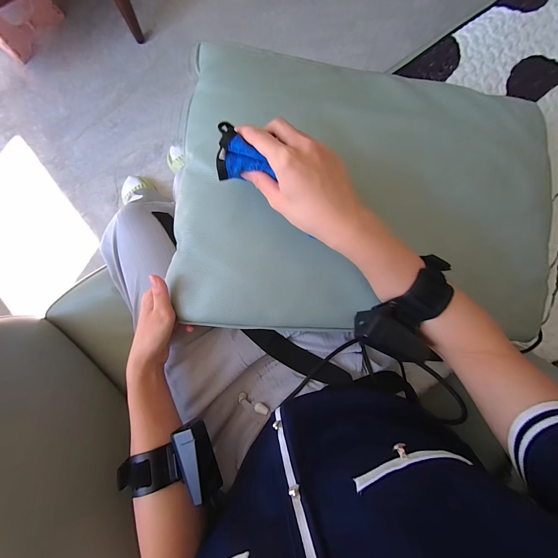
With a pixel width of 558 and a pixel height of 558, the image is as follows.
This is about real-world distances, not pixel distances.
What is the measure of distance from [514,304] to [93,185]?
103.9cm

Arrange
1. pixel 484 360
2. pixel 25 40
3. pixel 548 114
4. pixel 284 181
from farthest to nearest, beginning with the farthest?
1. pixel 25 40
2. pixel 548 114
3. pixel 484 360
4. pixel 284 181

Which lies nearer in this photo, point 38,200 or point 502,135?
point 502,135

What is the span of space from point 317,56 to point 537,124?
27.80 inches

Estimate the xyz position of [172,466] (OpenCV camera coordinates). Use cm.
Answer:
(-11.1, 19.1, 28.6)

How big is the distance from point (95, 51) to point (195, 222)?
0.909m

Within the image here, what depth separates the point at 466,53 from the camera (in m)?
0.501

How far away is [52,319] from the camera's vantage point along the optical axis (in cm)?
42.0

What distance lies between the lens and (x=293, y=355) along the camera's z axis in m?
0.385

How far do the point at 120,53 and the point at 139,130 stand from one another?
243 millimetres

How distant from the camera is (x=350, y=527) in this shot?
197 mm

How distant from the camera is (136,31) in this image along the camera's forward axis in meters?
0.739

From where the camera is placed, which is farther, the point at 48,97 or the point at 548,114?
the point at 48,97

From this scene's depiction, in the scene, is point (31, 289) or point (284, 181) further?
point (31, 289)

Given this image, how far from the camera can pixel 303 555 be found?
0.191 meters

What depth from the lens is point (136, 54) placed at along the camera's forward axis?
79.2cm

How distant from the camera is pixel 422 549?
17.6 cm

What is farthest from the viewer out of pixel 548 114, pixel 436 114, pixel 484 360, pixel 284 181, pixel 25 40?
pixel 25 40

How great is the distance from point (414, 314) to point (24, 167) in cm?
106.8

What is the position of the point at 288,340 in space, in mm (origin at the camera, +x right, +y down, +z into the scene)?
(11, 85, 392)

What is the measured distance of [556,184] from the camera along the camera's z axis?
529 mm

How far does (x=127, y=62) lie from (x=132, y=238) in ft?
2.531

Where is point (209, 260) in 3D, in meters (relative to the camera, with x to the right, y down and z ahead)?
(-0.082, -0.022, 0.307)
